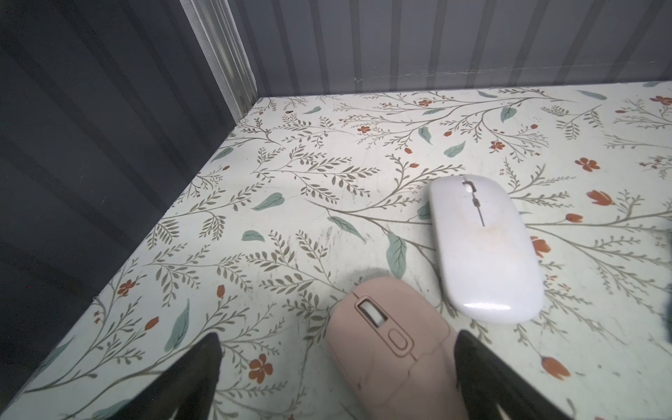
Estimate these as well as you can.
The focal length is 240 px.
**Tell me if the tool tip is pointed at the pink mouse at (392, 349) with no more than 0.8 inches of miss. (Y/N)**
N

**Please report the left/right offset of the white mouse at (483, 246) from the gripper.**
4 inches to the right or so.

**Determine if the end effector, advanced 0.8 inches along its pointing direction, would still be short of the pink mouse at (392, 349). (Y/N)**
N

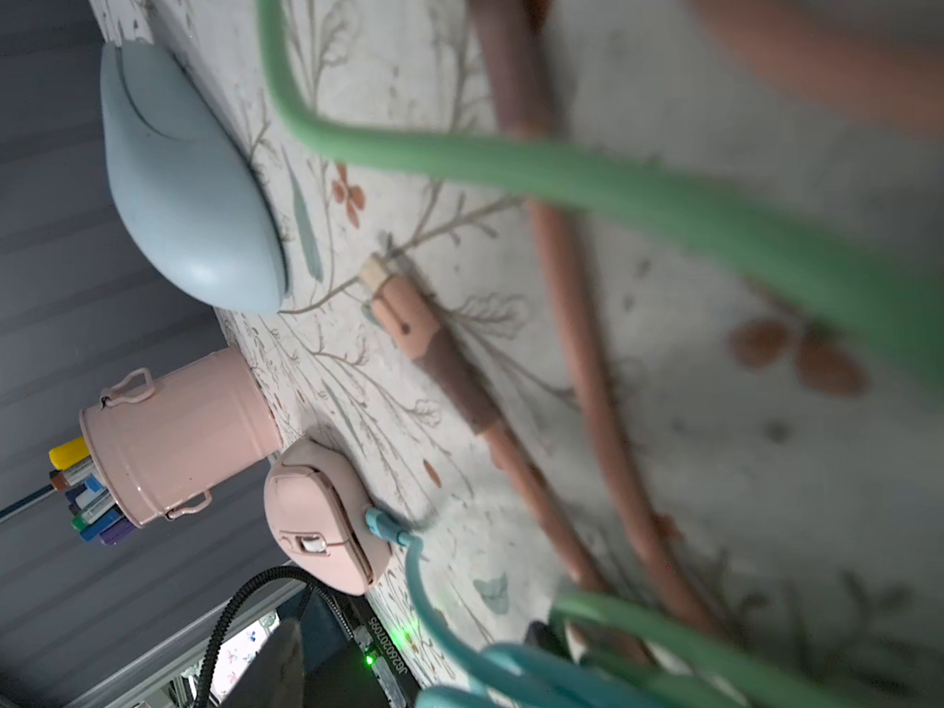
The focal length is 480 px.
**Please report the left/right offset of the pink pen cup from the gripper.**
7 inches to the left or so.

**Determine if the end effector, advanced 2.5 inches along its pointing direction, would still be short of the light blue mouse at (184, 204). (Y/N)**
Y

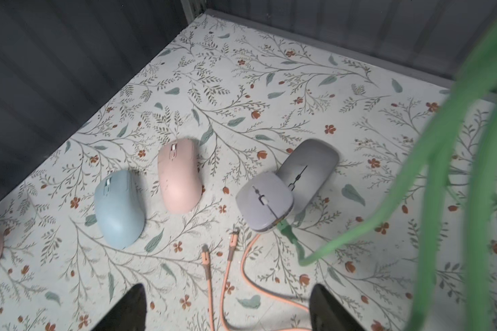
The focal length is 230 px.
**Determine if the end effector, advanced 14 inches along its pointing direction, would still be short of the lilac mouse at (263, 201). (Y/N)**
N

